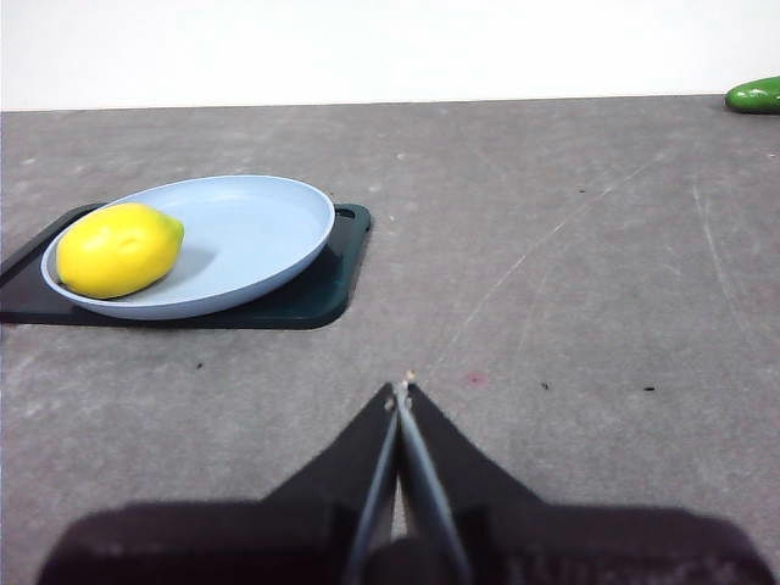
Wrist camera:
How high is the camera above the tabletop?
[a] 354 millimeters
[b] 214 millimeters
[b]
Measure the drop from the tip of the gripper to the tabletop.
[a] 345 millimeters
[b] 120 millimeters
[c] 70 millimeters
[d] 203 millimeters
[b]
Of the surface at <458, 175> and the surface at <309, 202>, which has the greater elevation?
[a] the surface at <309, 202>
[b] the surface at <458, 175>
[a]
